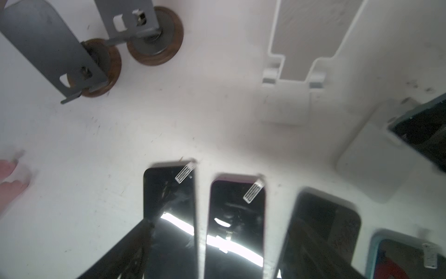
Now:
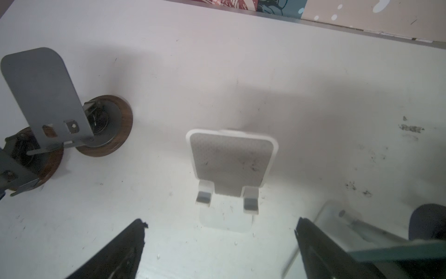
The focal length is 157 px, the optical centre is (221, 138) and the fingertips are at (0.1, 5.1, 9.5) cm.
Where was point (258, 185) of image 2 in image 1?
[332, 55]
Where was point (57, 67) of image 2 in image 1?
out of view
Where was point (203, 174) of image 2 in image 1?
[278, 45]
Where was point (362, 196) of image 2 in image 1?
[423, 93]
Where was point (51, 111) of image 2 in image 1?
[121, 0]
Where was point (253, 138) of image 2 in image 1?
out of view
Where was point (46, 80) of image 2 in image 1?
out of view
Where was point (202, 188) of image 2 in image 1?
[267, 73]
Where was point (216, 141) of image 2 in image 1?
out of view
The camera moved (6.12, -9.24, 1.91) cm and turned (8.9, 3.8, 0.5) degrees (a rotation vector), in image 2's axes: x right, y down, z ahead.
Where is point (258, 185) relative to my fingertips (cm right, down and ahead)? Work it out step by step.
In image 1: (332, 55)
Lens distortion: small, but non-square pixels can throw off triangulation
Depth ≈ 14.8 cm
Right of the camera ≈ 3.5 cm
Down from the camera ≈ 4.2 cm
Offset = (right, down, depth) - fingertips = (3.5, 4.2, 14.8) - (0.1, 5.1, 9.5) = (3.4, -0.9, 5.3) cm
If I closed now, would that point be between the fingertips? no
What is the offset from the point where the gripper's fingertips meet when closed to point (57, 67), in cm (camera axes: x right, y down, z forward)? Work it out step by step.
In image 1: out of view, so can't triangulate
Depth ≈ 16.4 cm
Right of the camera ≈ -17.3 cm
Down from the camera ≈ -6.9 cm
Offset = (right, down, depth) - fingertips = (-17.3, -6.9, 16.4) - (0.1, 5.1, 9.5) = (-17.4, -12.0, 6.9) cm
If I closed now, would that point be between the fingertips? no
